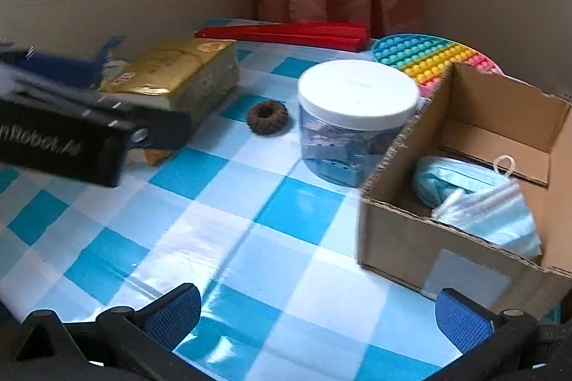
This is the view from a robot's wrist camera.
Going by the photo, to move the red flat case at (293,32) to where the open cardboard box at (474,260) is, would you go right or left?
right

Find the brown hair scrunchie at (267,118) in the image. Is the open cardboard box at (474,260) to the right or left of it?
right

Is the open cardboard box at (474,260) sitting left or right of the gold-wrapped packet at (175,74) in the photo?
right

